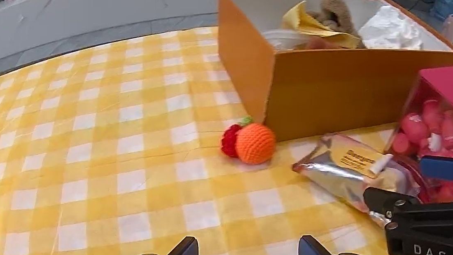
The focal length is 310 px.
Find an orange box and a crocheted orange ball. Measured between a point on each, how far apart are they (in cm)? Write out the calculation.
Orange box: at (309, 92), depth ≈ 30.0 cm
Crocheted orange ball: at (256, 141), depth ≈ 29.6 cm
Difference in the image plane ≈ 7.3 cm
Depth difference = 30.0 − 29.6 = 0.4 cm
Total distance = √(difference in the image plane² + depth difference²) = √(7.3² + 0.4²) = 7.3 cm
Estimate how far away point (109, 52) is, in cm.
46.3
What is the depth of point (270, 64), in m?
0.27
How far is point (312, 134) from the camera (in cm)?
35.0
